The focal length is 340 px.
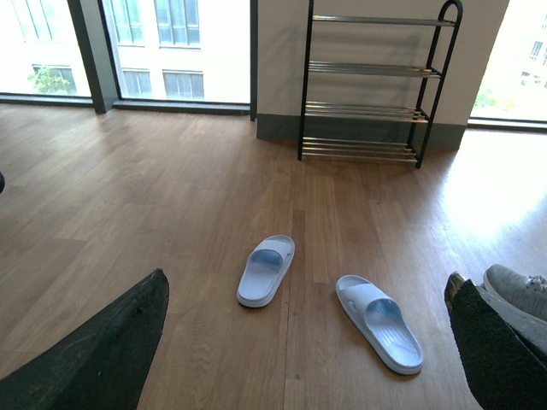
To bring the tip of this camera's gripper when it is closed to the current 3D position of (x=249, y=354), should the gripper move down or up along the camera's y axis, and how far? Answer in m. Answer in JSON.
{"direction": "down", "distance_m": 0.253}

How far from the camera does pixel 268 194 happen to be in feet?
3.780

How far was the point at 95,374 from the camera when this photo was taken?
67 millimetres

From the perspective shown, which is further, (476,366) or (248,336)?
(248,336)

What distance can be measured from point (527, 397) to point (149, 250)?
90.5cm

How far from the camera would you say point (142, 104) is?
6.527ft

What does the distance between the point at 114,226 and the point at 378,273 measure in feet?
2.423

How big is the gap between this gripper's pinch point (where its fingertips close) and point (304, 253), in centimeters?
79.6

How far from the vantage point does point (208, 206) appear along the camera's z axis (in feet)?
3.550

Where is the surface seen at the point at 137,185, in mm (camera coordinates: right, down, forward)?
(-478, -84, 1199)

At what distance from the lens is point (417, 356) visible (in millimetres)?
626

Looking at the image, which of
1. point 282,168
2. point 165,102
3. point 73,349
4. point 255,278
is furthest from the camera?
point 165,102

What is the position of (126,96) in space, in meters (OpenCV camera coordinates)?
(-0.908, -0.701, 2.109)

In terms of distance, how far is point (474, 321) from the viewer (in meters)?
0.084

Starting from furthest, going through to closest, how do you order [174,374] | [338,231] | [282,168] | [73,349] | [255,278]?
[282,168] → [338,231] → [255,278] → [174,374] → [73,349]

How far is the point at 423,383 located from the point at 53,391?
2.262 feet

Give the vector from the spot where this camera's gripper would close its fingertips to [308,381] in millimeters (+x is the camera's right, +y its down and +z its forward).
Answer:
(54, 285, 503)

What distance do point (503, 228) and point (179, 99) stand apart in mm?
1846

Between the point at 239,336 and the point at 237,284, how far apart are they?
14.5 cm

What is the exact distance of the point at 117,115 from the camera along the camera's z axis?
1.894 metres

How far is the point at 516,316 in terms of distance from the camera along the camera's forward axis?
78 millimetres

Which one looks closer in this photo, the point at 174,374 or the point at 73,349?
the point at 73,349

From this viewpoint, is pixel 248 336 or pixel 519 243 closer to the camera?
pixel 248 336

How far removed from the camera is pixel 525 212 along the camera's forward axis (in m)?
1.097

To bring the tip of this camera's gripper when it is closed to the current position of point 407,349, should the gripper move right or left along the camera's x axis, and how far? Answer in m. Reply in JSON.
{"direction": "right", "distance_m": 0.242}

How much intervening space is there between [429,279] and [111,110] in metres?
1.924

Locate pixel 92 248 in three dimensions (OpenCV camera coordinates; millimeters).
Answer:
(-474, 104, 892)
